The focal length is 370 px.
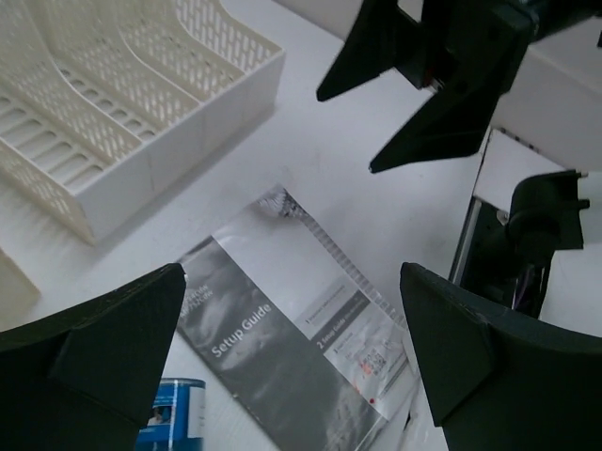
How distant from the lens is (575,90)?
57.8 centimetres

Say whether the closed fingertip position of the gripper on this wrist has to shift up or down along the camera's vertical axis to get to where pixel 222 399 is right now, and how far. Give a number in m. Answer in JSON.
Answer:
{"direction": "down", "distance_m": 0.138}

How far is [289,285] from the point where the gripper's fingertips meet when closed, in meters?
0.258

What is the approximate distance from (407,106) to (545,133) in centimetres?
25.1

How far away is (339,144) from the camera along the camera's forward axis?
54.2 centimetres

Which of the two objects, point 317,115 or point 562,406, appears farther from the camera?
point 317,115

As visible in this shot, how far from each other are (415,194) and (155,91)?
0.386m

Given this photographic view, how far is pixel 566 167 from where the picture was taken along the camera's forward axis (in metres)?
0.666

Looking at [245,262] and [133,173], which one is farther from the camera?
[245,262]

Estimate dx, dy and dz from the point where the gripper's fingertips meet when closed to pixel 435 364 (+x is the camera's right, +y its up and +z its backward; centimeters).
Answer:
(4.6, -2.4, 3.9)

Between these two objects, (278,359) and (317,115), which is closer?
(278,359)

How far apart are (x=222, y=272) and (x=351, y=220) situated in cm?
18.0

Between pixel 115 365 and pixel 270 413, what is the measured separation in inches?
10.65

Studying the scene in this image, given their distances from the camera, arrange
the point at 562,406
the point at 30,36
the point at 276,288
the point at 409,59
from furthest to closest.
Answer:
the point at 30,36 > the point at 276,288 > the point at 409,59 > the point at 562,406

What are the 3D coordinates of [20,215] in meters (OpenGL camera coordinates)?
(-0.285, 0.015, -0.366)

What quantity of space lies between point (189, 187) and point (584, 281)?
1.874 feet

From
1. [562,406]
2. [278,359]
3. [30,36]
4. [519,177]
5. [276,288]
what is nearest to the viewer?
[562,406]

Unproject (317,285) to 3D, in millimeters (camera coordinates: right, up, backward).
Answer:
(15, -61, -412)

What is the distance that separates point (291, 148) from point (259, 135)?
48mm

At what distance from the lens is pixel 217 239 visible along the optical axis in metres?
0.403

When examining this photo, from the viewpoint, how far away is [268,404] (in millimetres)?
337

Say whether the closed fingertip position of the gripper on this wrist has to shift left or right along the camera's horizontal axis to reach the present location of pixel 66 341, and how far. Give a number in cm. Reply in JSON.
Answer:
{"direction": "left", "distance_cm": 4.4}

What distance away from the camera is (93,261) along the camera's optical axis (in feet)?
1.193

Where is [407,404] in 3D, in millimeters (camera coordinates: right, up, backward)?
(106, -178, -374)

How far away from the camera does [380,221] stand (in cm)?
48.8

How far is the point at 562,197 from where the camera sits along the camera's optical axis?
372mm

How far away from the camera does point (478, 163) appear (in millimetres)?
608
